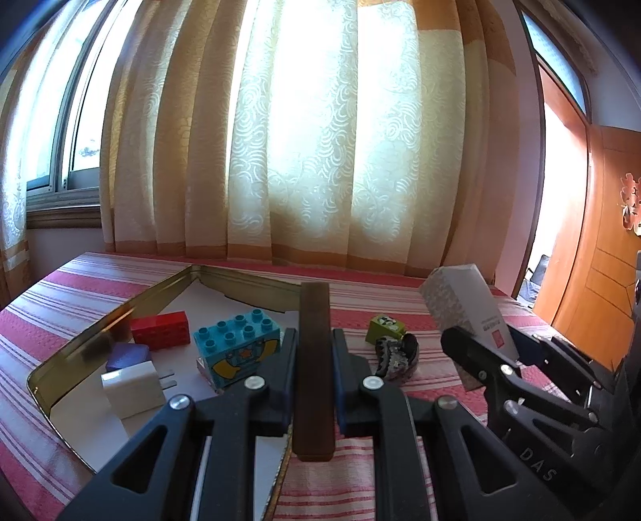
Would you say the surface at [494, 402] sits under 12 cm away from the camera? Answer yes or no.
yes
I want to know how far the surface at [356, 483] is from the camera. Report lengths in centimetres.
12.4 cm
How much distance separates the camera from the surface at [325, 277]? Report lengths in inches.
19.4 in
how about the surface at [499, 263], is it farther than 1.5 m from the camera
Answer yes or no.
no
